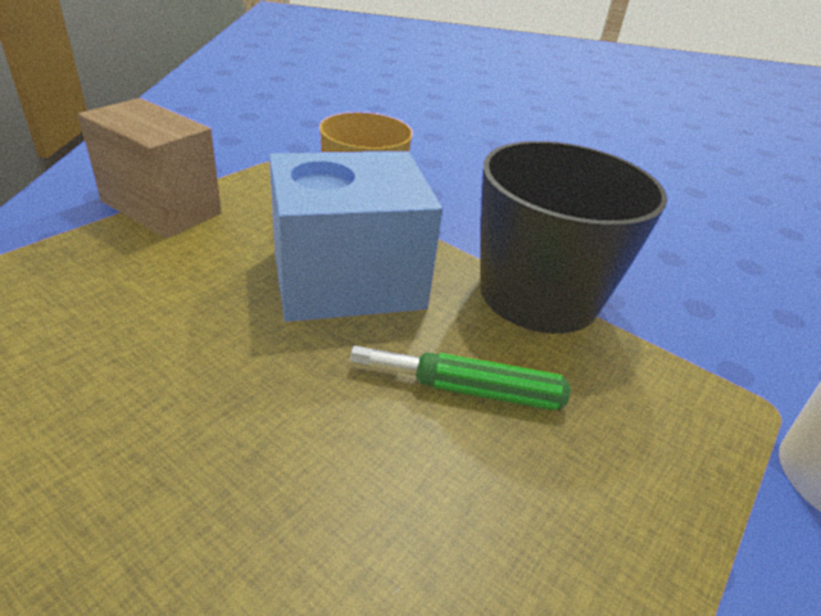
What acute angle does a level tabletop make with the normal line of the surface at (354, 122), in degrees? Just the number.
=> 3
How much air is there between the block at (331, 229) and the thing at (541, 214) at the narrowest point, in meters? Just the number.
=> 0.026
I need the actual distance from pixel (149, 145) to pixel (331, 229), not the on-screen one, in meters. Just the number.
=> 0.133
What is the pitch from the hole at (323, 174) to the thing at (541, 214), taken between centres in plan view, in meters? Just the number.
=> 0.137
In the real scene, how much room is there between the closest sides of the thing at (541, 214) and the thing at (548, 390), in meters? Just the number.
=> 0.045
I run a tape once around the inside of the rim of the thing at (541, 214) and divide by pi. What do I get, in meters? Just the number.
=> 0.094
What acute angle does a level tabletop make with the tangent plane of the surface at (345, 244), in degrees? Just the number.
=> 90
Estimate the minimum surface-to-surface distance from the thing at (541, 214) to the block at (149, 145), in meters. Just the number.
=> 0.176
